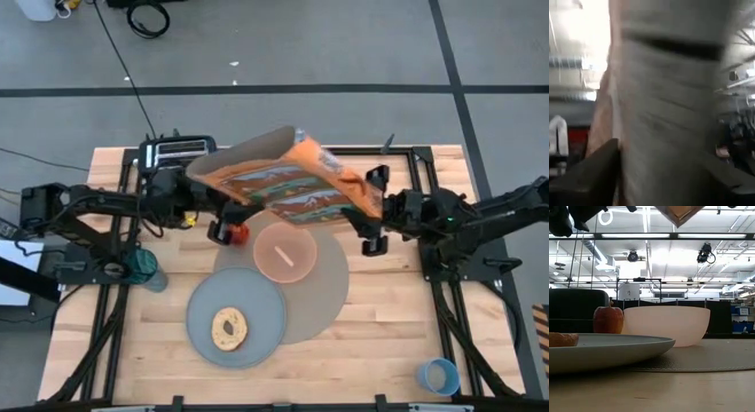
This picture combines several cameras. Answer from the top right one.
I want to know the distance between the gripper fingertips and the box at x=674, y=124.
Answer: 3.4 cm
